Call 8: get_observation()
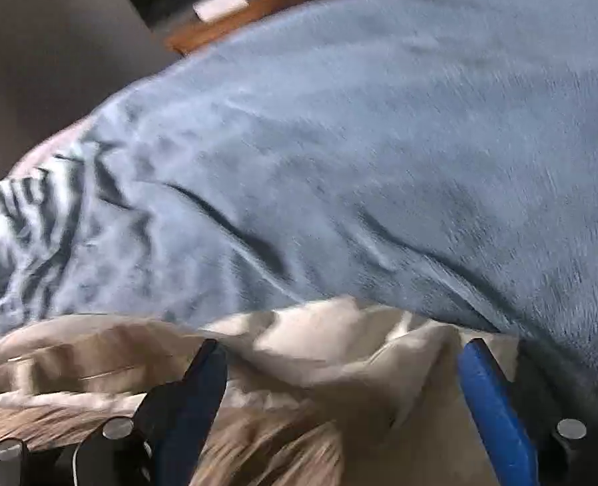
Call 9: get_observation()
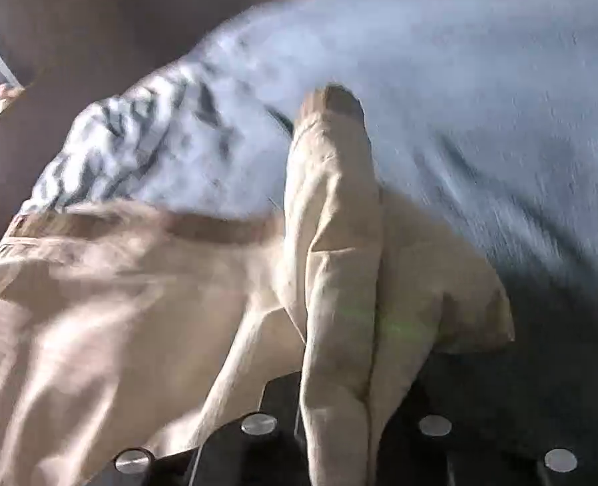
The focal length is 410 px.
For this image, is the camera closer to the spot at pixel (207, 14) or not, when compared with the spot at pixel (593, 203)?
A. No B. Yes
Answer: A.
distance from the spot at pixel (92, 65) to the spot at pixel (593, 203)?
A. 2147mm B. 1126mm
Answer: A.
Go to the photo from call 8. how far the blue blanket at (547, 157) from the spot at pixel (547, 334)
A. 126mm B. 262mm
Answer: A.
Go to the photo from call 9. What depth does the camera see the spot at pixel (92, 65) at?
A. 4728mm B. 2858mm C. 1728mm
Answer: C.
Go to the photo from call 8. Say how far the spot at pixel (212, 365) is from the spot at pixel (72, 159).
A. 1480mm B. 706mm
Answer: B.
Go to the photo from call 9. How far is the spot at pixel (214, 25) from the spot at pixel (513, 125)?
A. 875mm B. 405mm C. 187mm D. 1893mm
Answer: D.
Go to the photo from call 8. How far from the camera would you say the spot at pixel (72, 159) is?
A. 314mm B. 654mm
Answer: B.
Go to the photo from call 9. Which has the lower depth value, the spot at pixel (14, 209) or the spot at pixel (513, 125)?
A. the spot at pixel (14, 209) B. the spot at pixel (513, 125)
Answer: B.
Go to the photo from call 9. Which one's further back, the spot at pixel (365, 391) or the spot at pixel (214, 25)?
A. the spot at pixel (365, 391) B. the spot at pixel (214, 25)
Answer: B.
